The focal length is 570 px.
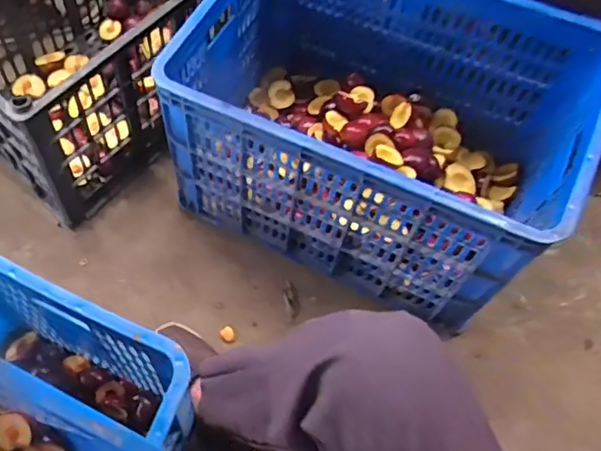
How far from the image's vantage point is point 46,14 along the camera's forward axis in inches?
42.00

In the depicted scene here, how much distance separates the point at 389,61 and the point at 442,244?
0.421 m

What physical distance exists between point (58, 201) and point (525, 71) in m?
0.762

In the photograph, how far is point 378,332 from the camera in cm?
44.3

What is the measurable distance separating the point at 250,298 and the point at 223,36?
0.426m

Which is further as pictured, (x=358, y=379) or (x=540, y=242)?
(x=540, y=242)

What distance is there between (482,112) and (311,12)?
1.121 feet

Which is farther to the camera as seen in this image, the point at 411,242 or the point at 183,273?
the point at 183,273

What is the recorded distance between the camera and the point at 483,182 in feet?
3.381

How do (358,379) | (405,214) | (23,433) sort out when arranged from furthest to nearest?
(405,214) > (23,433) > (358,379)

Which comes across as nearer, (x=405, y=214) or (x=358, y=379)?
(x=358, y=379)

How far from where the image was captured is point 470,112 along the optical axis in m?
1.061

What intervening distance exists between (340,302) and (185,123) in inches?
15.93

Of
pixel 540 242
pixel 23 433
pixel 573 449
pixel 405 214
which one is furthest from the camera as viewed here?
pixel 573 449

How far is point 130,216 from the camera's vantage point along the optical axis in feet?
3.207

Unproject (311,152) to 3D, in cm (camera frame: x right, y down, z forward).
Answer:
(0.9, -8.8, 72.0)

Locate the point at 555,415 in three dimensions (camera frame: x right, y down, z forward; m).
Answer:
(0.364, 0.281, 0.875)

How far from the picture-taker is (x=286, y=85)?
1138mm

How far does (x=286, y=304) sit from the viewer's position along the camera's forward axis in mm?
931

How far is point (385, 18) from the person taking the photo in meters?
0.988

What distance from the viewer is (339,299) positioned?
0.988 meters

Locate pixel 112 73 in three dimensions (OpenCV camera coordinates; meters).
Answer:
(-0.288, -0.228, 0.848)

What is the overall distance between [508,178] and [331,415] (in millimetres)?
699
